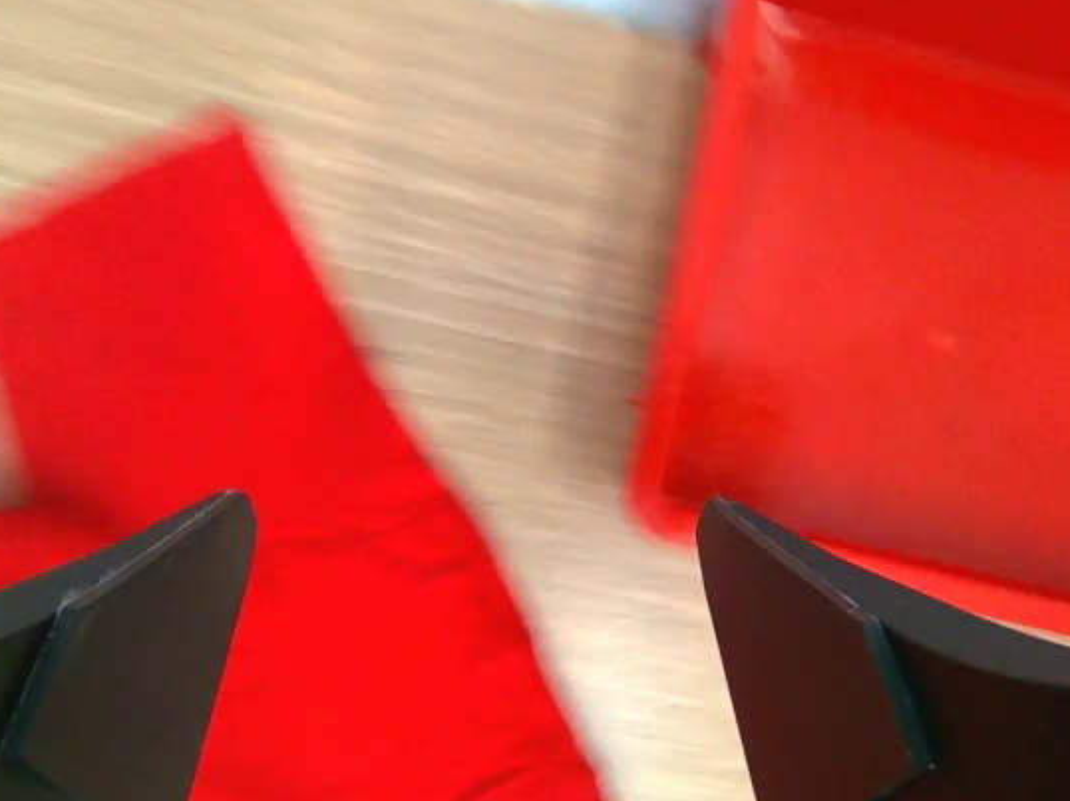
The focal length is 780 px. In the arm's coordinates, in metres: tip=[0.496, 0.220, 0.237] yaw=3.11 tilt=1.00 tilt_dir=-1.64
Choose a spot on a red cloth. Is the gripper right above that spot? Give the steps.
Red cloth: at (394, 758)
Going straight down, the gripper lands at: (447, 515)
Offset right in the picture ~ -0.022 m
Offset up in the picture ~ -0.109 m
Picture right, in the arm's axes = (cos(yaw), sin(yaw)) = (cos(3.11), sin(3.11)) = (-1.000, 0.032)
Picture up, in the arm's axes = (-sin(yaw), cos(yaw)) = (-0.032, -1.000)
Move = offset right * picture right + offset up * picture up = -0.022 * (-1.000, 0.032) + (-0.109) * (-0.032, -1.000) = (0.025, 0.108) m
Goal = tip + move = (0.496, 0.220) + (0.025, 0.108) = (0.521, 0.328) m
Distance to move = sqrt(0.025**2 + 0.108**2) = 0.111 m
Lined up (within 0.02 m)? 0.111 >= 0.02, so no
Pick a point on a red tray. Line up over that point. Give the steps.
Red tray: at (886, 372)
Going straight down, the gripper lands at: (447, 515)
Offset right in the picture ~ 0.213 m
Offset up in the picture ~ 0.071 m
Picture right, in the arm's axes = (cos(yaw), sin(yaw)) = (cos(3.11), sin(3.11)) = (-1.000, 0.032)
Picture up, in the arm's axes = (-sin(yaw), cos(yaw)) = (-0.032, -1.000)
Move = offset right * picture right + offset up * picture up = 0.213 * (-1.000, 0.032) + 0.071 * (-0.032, -1.000) = (-0.215, -0.064) m
Goal = tip + move = (0.496, 0.220) + (-0.215, -0.064) = (0.281, 0.156) m
Distance to move = sqrt((-0.215)**2 + (-0.064)**2) = 0.224 m
Lined up before the move (within 0.02 m)? 0.224 >= 0.02, so no
